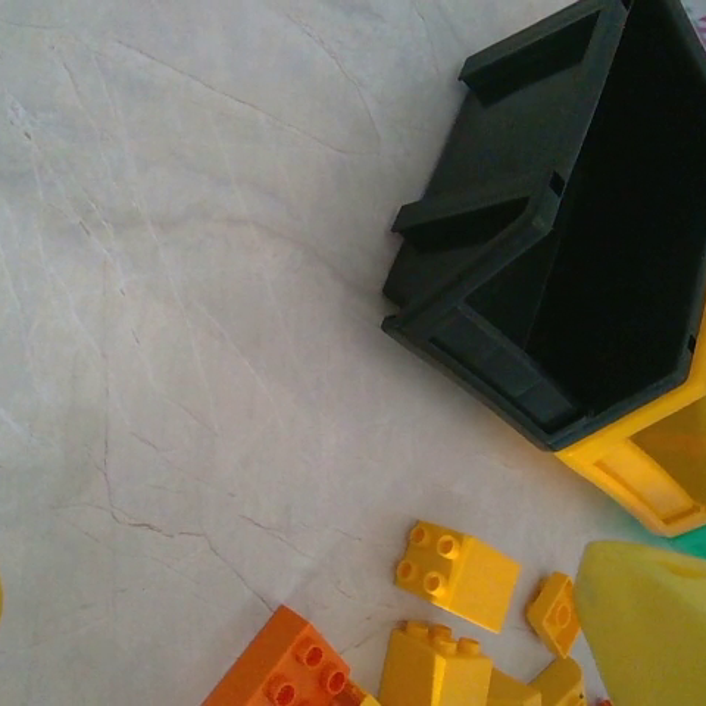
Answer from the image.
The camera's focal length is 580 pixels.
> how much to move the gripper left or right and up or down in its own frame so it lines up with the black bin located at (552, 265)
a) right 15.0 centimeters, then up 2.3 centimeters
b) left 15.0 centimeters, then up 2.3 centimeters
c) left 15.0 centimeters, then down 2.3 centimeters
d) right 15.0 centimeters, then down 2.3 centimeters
d
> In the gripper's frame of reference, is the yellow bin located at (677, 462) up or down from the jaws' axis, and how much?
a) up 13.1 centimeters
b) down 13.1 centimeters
b
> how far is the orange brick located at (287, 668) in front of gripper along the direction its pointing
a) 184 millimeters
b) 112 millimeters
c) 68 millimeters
c
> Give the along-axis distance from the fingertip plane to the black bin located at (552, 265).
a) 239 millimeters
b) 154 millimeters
a
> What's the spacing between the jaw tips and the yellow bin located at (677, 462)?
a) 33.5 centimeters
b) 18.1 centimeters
a
